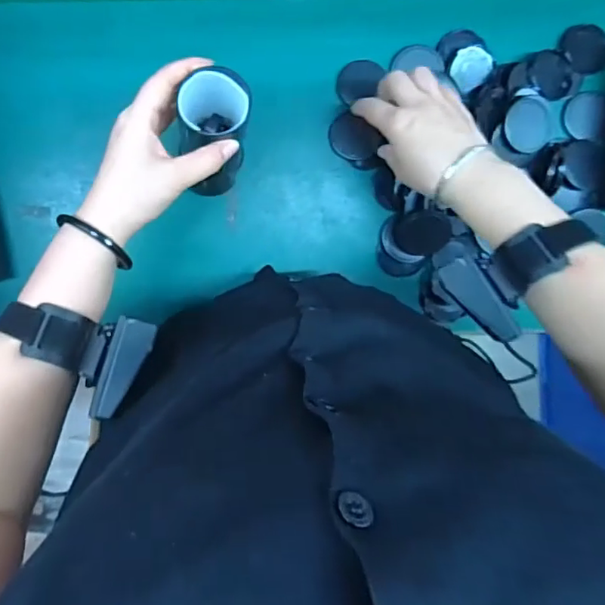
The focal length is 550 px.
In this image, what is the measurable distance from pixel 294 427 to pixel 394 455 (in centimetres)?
3.8

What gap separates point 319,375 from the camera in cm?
28.0

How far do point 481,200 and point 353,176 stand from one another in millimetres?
175

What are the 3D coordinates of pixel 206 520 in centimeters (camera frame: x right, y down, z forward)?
(-3.2, 6.7, 18.3)

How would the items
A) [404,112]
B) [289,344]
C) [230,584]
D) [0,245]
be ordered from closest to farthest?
[230,584]
[289,344]
[404,112]
[0,245]

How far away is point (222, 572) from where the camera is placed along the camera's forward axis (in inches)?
6.89

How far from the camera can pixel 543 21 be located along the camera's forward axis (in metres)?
0.623

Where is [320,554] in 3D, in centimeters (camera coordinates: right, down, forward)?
(0.4, 7.5, 18.3)

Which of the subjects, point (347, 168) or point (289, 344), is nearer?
point (289, 344)

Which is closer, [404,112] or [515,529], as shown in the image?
[515,529]

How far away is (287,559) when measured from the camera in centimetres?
18.0

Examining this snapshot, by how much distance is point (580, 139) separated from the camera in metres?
0.569

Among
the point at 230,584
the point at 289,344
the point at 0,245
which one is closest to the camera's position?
the point at 230,584

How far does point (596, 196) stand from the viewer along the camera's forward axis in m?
0.583

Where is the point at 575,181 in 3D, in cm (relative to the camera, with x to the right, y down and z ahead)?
(27.1, -12.7, 58.2)

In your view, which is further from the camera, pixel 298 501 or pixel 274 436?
pixel 274 436

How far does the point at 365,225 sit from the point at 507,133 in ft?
0.514

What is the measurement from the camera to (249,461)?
0.202m

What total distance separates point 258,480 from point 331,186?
1.344 ft

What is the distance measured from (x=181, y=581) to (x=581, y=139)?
56.1 cm

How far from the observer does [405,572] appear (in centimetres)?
18.1

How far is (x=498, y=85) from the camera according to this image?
0.544 metres

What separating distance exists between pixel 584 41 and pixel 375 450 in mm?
543
